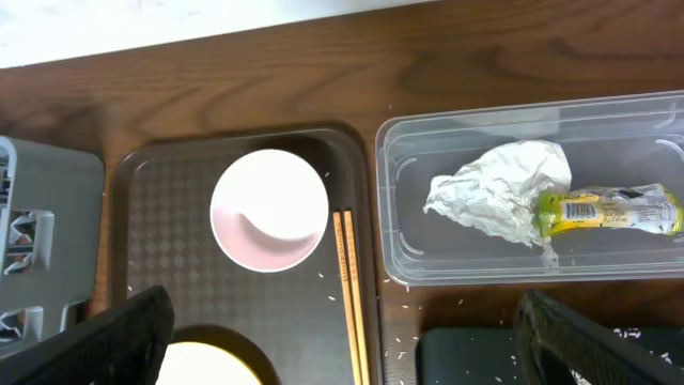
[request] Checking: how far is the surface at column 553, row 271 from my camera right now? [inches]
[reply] approximately 13.1 in
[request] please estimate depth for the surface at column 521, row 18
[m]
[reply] approximately 0.379 m
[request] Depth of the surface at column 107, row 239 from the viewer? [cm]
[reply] approximately 41.0 cm
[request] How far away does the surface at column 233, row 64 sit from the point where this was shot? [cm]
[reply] approximately 41.9 cm
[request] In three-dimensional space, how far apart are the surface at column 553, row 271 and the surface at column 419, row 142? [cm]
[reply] approximately 18.0 cm
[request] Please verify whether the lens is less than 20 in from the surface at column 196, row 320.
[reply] yes
